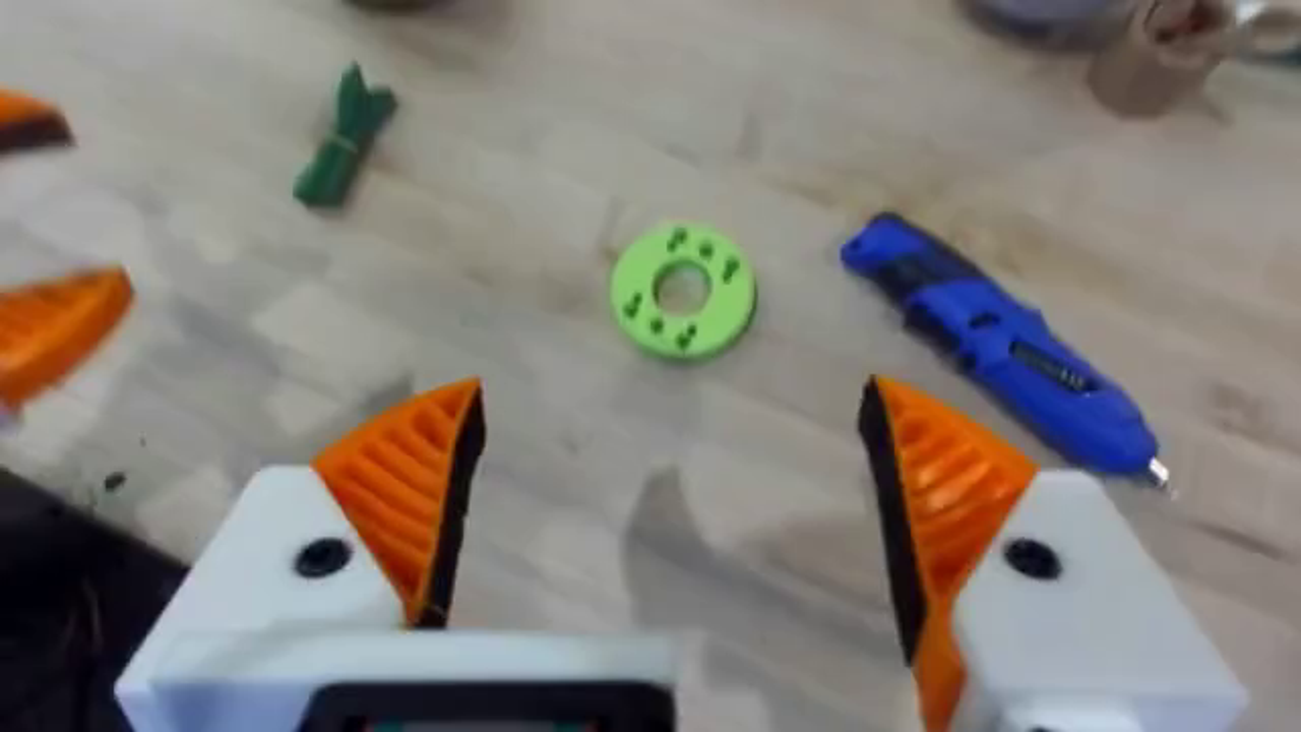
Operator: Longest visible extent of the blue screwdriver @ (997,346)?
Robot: about 22.5 cm
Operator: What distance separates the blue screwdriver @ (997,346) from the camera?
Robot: about 40.9 cm
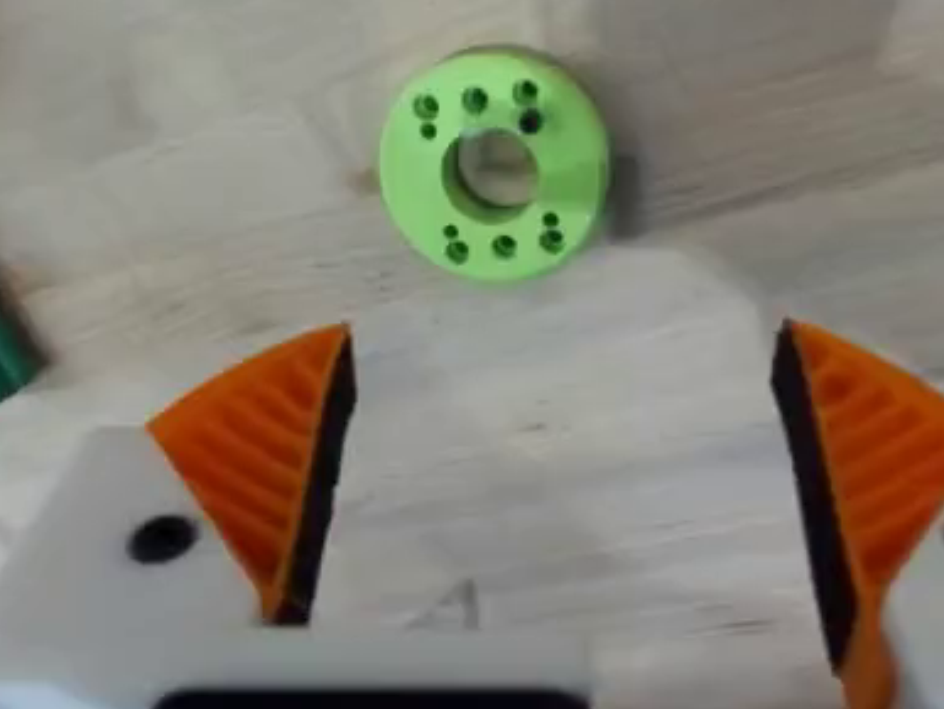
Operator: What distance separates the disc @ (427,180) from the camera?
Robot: about 34.4 cm
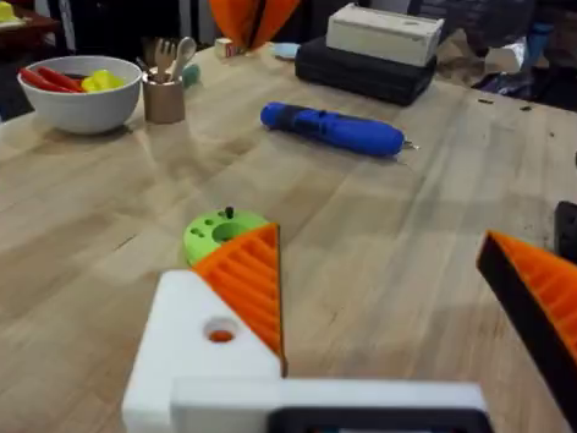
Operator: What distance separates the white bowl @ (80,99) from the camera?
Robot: about 53.8 cm
